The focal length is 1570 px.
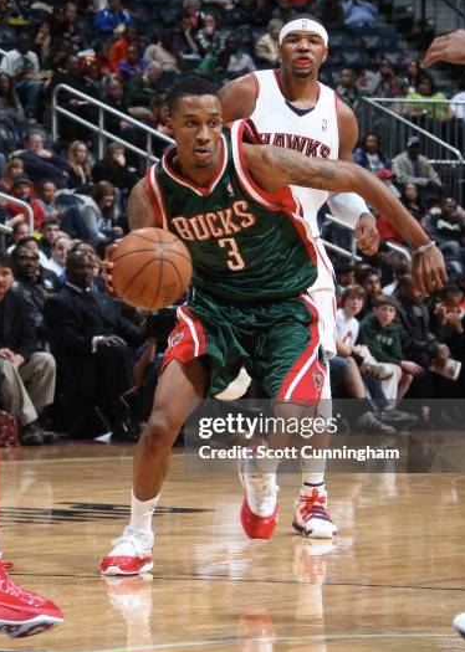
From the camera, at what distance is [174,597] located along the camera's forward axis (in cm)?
547

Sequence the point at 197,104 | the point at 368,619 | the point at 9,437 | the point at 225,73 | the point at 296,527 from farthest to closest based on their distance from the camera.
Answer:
the point at 225,73, the point at 9,437, the point at 296,527, the point at 197,104, the point at 368,619

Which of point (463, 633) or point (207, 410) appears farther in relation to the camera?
point (207, 410)

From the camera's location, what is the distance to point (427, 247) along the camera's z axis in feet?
18.6

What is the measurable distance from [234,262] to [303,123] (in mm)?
1449

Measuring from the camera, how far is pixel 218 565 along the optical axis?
6249 millimetres

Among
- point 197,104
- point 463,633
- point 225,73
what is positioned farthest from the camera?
point 225,73

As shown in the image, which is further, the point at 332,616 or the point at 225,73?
the point at 225,73

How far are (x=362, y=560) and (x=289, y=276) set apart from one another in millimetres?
1200

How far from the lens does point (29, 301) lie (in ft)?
39.5

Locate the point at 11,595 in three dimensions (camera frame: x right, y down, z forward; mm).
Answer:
(-569, 696, 4052)

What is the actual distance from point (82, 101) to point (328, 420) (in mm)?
9411

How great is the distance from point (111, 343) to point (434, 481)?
321 centimetres

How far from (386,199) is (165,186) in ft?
3.05

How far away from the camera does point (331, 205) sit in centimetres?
758

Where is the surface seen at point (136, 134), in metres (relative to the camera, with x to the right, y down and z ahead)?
(-1.02, -2.02, 16.51)

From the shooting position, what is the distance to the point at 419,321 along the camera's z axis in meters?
14.1

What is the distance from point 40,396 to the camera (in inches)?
469

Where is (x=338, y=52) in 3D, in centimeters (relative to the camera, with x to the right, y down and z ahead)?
(138, -354, 2027)

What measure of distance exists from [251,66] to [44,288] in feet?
22.5

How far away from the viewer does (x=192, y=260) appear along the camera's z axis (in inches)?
249

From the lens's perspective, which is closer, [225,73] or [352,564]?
[352,564]

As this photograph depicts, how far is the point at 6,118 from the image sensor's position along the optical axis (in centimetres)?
1527
